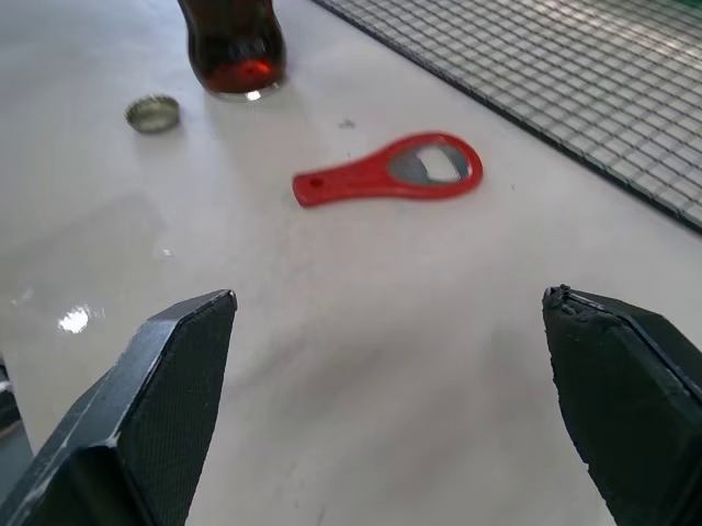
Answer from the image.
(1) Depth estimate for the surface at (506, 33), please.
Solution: around 304 mm
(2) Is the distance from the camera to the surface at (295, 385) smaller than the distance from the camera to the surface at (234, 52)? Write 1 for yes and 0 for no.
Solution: 1
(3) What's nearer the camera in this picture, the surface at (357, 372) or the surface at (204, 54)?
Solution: the surface at (357, 372)
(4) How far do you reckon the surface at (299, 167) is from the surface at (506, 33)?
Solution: around 195 mm
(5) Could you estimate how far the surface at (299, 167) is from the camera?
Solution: around 220 mm
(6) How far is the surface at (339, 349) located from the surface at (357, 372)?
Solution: around 11 mm
